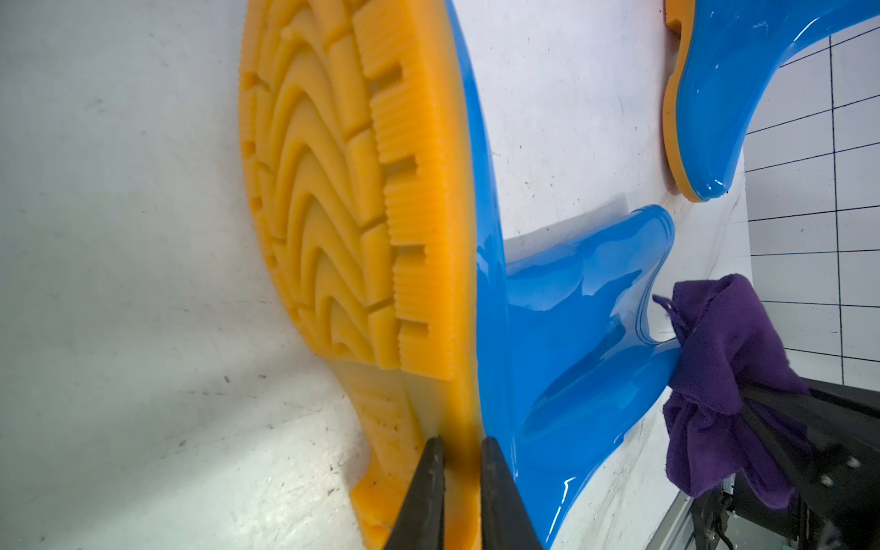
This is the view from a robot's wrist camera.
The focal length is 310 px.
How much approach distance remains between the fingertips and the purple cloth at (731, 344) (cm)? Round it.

10 cm

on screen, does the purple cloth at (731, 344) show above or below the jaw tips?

above

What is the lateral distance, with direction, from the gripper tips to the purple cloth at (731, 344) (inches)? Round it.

7 in right

